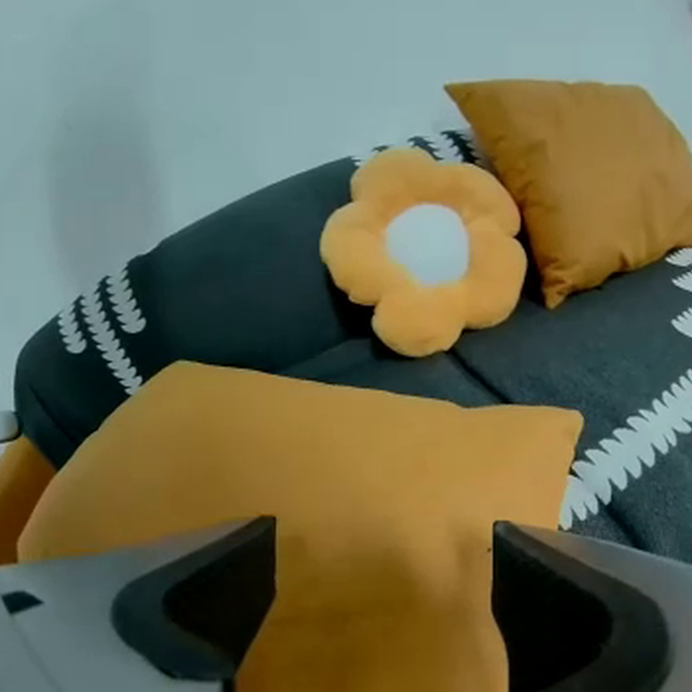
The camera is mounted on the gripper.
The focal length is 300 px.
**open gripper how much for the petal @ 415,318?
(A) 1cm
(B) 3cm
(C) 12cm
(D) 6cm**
C

